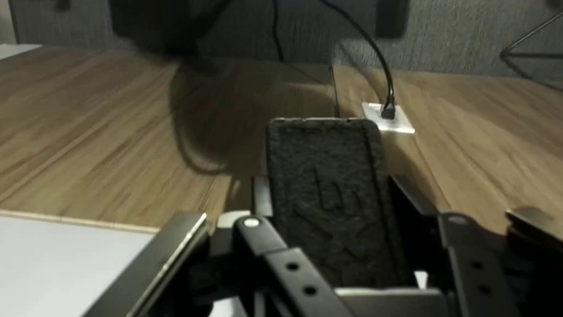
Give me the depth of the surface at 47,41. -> 130.8 centimetres.
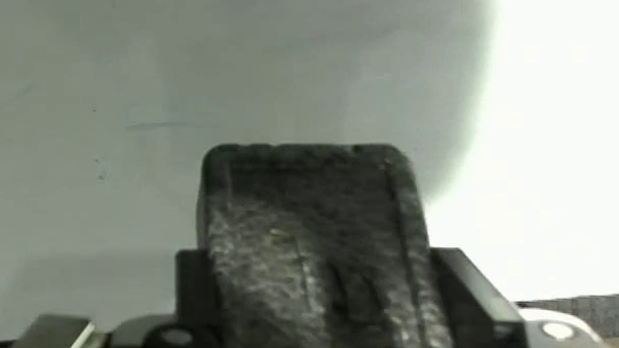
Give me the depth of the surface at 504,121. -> 25.8 centimetres.
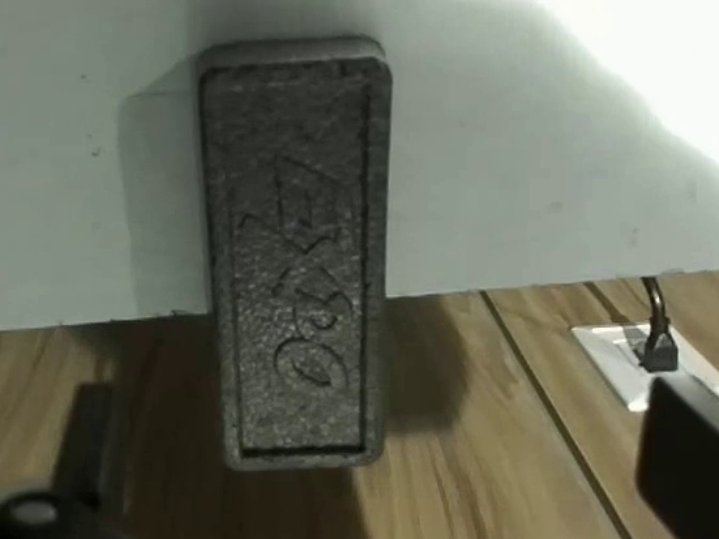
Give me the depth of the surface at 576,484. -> 68.0 centimetres.
